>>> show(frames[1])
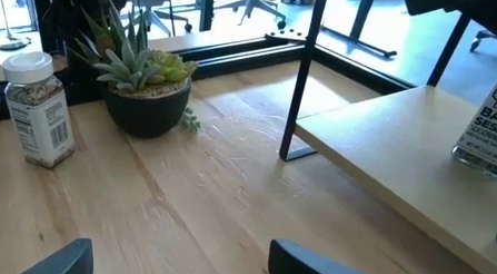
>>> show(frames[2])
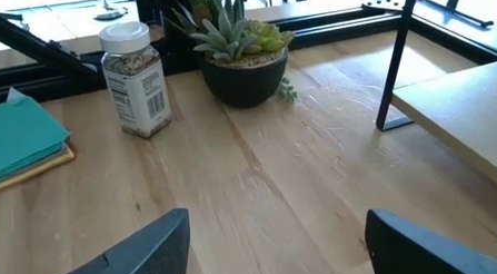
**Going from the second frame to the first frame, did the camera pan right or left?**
right

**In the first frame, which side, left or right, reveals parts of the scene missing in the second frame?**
right

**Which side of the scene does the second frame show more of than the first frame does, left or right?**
left

